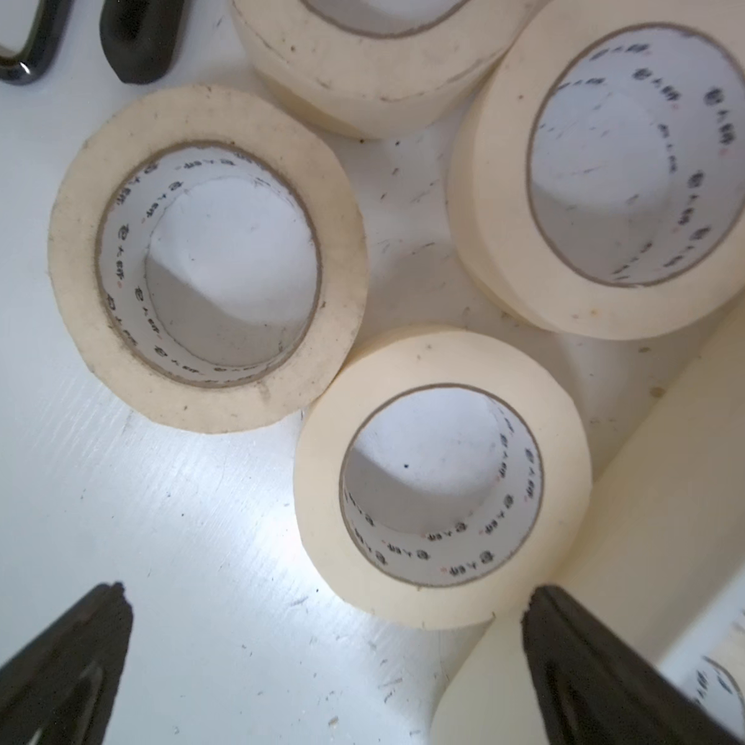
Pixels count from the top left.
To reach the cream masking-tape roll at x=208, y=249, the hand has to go left.
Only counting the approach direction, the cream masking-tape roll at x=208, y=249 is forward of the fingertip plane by 12 cm.
